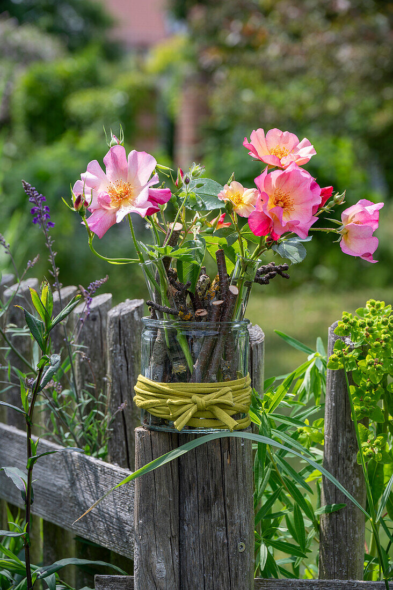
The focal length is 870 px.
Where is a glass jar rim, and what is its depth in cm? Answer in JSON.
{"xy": [193, 324], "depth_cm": 79.3}
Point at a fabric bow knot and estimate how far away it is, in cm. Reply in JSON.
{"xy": [203, 405], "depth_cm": 79.0}
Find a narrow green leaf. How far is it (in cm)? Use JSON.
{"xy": [216, 436], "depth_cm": 77.7}
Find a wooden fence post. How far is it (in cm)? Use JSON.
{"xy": [349, 476], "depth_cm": 95.2}
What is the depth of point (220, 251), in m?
0.810
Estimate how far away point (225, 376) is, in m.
0.814
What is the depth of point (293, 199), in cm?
75.5
